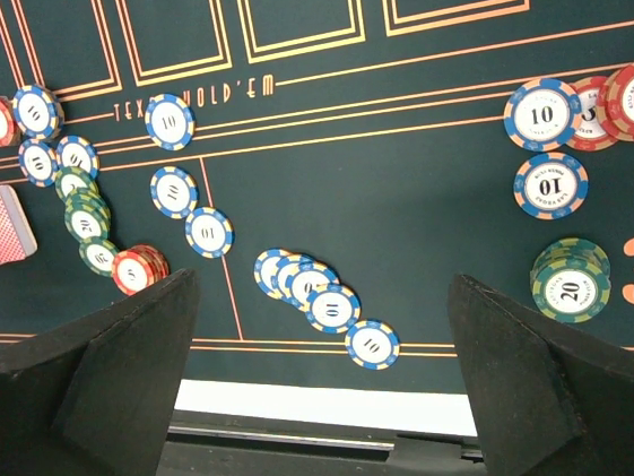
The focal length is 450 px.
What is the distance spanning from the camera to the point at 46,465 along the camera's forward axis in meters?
0.073

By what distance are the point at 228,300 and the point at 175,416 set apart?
0.153 metres

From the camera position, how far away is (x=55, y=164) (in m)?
0.364

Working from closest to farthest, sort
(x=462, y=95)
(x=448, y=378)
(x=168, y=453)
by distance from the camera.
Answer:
(x=462, y=95)
(x=448, y=378)
(x=168, y=453)

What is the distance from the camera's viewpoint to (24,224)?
1.278ft

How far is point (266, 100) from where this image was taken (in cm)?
29.4

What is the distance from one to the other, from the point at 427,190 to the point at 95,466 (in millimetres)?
235

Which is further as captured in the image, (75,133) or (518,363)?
(75,133)

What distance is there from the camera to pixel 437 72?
25.5 cm

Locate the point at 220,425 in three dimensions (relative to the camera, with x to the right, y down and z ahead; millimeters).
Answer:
(-88, 171, 414)

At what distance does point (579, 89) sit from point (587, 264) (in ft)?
0.314

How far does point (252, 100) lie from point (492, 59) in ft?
0.498

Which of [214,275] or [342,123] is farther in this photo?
[214,275]

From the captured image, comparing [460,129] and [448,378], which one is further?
[448,378]

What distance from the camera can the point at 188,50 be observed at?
300mm

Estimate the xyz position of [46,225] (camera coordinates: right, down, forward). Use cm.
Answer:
(-23.5, -1.1, 39.2)

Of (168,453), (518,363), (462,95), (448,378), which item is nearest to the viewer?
(518,363)

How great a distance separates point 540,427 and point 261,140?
0.256m

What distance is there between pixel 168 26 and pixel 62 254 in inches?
8.80

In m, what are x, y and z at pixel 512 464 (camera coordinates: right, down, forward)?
(0.043, 0.050, 0.097)

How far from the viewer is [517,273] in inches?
10.93

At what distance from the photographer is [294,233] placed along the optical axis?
0.318m

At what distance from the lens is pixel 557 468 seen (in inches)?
3.10
